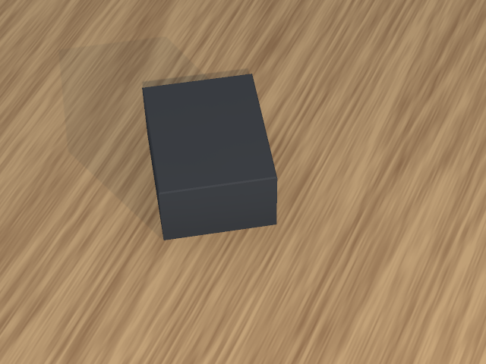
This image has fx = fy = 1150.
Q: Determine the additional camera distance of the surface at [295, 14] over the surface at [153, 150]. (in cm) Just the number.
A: 14
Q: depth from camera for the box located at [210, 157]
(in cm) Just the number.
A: 68
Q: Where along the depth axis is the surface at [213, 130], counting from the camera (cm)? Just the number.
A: 69
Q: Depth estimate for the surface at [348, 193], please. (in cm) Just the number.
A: 72
